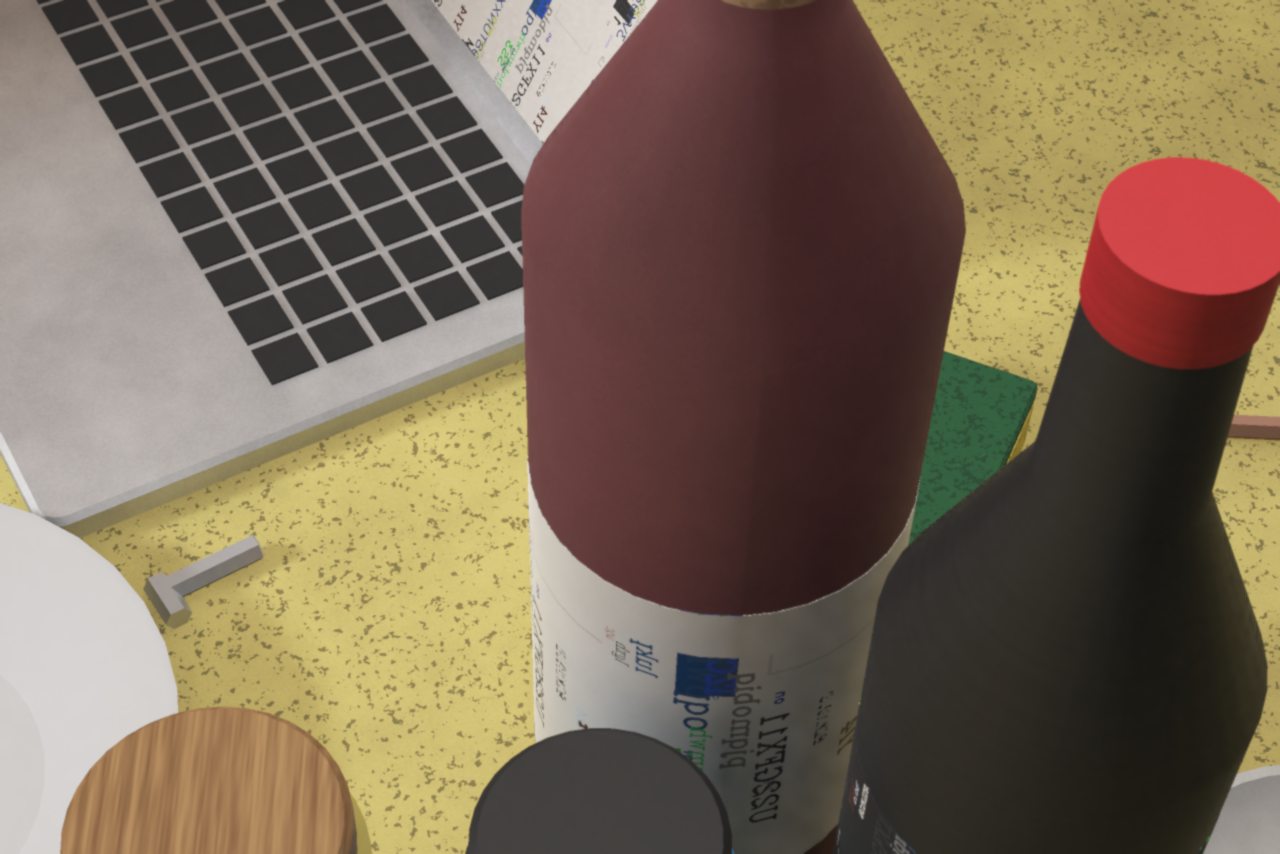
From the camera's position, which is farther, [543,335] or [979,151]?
[979,151]

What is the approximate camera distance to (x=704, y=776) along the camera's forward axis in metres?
0.491

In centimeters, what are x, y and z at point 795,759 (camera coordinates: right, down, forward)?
(3.7, 7.8, 52.9)

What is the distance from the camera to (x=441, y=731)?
0.638 metres

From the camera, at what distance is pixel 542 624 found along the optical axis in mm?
526

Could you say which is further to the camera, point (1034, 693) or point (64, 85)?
point (64, 85)

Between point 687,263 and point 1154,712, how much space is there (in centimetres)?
11.7

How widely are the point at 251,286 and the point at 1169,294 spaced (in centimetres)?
44.1

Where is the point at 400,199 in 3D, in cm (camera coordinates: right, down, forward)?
(-8.1, -7.7, 75.8)

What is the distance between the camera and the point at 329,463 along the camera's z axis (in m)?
0.699

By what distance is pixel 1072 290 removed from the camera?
75.4cm

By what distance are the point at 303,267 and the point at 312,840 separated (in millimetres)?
276

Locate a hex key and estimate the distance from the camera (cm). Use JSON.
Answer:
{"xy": [198, 578], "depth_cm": 66.2}

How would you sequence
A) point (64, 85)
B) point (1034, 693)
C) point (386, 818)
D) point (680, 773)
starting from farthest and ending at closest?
point (64, 85) > point (386, 818) > point (680, 773) > point (1034, 693)

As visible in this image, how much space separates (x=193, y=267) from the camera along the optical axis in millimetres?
735

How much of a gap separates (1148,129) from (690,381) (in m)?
0.433

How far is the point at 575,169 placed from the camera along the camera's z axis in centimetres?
42.5

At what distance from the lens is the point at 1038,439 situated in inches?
15.36
